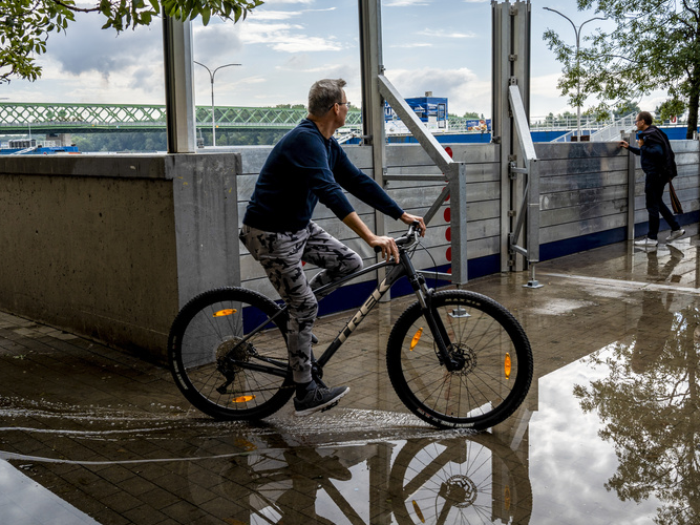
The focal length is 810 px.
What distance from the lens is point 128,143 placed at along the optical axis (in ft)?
20.5

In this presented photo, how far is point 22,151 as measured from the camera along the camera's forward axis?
7.52 metres

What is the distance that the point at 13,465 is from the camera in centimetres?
412

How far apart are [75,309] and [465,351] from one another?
369 cm

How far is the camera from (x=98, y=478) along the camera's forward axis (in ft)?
13.0

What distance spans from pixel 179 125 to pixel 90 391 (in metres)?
1.92

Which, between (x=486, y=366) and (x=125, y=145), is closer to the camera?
(x=486, y=366)

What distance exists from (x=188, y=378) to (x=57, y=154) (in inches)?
115

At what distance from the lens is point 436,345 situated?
172 inches

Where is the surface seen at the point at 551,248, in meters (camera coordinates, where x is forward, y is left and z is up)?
(10.41, -2.61, 0.18)

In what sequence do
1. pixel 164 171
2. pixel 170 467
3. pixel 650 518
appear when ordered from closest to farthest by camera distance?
pixel 650 518 < pixel 170 467 < pixel 164 171

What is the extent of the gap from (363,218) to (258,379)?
320cm

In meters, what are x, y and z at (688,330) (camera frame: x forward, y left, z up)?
(6.60, -2.79, -0.56)

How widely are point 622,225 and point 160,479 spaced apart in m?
9.56

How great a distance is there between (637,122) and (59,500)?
972 cm

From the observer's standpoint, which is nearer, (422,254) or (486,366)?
(486,366)

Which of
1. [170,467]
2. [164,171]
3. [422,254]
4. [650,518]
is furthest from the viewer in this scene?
[422,254]

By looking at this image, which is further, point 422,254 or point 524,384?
point 422,254

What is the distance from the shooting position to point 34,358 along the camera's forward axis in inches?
240

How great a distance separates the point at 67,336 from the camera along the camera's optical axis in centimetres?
673

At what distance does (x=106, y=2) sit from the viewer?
4989 mm

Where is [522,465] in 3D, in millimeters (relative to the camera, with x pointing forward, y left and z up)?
(3994, -845, -995)

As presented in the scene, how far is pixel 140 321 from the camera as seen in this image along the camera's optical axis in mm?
6000
